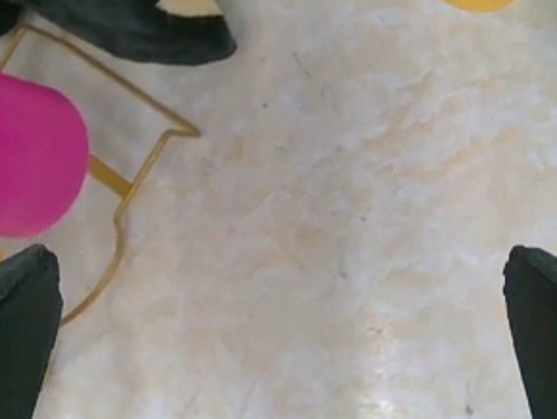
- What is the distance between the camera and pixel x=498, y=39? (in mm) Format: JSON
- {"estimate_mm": 499}
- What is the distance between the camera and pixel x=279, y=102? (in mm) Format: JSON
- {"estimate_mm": 542}
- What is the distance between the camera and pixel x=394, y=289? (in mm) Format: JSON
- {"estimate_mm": 508}
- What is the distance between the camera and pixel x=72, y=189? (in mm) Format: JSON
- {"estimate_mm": 380}
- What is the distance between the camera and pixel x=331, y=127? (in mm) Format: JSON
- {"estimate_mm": 529}
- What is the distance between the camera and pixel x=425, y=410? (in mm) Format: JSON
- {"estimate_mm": 496}
